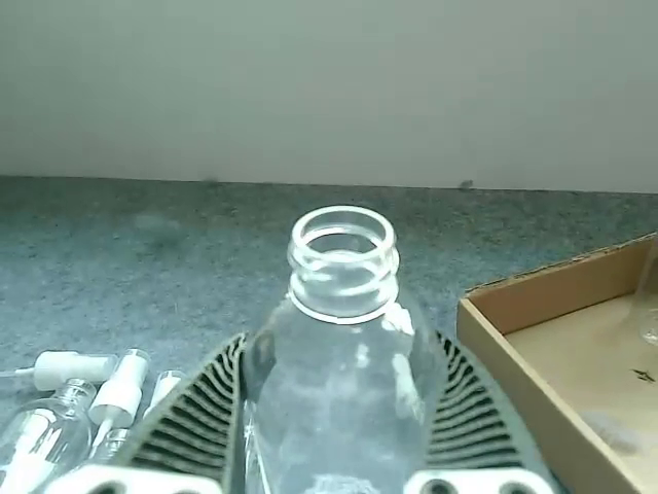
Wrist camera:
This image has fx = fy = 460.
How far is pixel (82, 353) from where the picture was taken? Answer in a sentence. Relative to the camera, pixel (82, 353) sits at a depth of 30.5 centimeters.
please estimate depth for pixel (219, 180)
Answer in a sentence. Relative to the camera, pixel (219, 180) sits at a depth of 51.7 centimeters.
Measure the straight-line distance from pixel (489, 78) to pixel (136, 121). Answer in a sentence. Taking depth into account, pixel (489, 78) and pixel (136, 121) are 36.4 centimeters apart.
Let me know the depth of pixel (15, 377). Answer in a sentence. From the lens, pixel (15, 377) is about 29.1 centimeters away.
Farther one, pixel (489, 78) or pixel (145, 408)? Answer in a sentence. Checking pixel (489, 78) against pixel (145, 408), the farther from the camera turns out to be pixel (489, 78).
